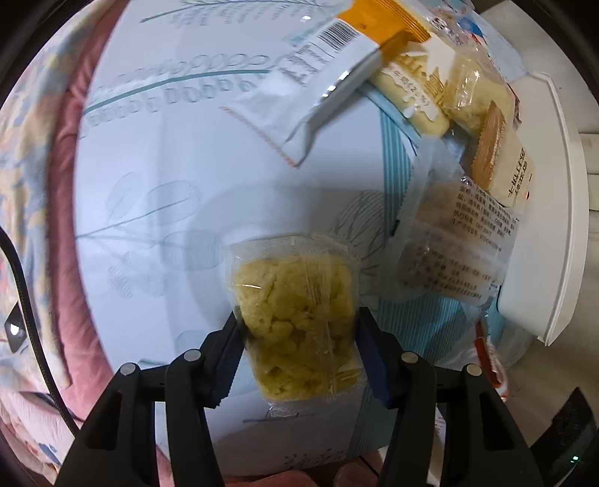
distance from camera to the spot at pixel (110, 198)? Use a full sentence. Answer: The distance between the camera and the spot at pixel (110, 198) comes out to 10.3 cm.
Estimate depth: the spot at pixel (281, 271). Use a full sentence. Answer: In this image, the depth of the spot at pixel (281, 271) is roughly 10.5 cm.
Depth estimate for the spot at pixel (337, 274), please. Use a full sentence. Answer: The distance from the camera to the spot at pixel (337, 274) is 10.9 cm.
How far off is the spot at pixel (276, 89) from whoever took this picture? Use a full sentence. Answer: The spot at pixel (276, 89) has a depth from the camera of 11.2 cm.
